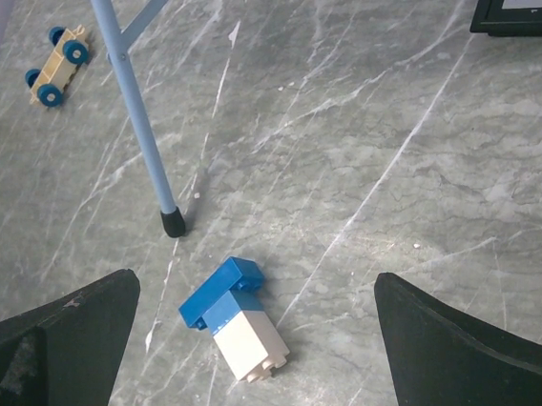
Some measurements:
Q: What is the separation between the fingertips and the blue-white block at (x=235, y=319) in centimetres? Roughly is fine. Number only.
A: 16
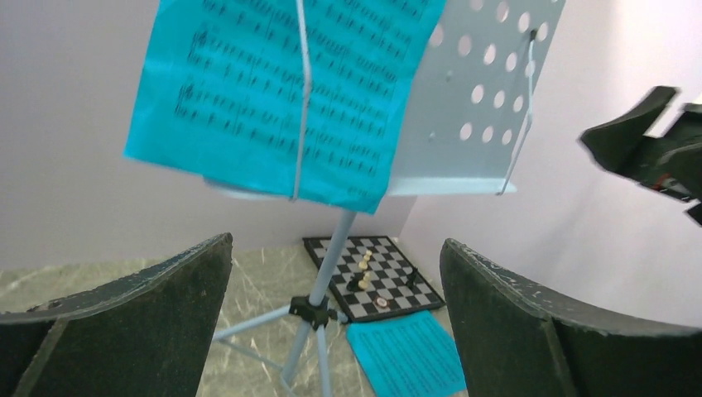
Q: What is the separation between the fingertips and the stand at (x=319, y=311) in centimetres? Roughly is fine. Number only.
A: 39
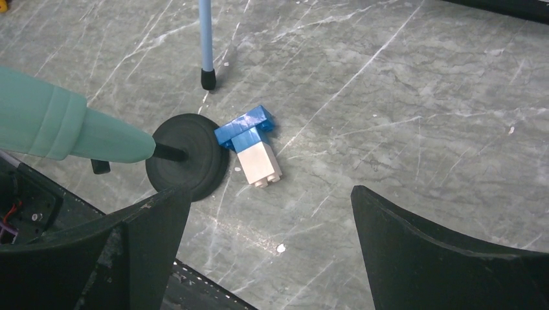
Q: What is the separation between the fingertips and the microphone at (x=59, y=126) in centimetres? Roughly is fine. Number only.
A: 10
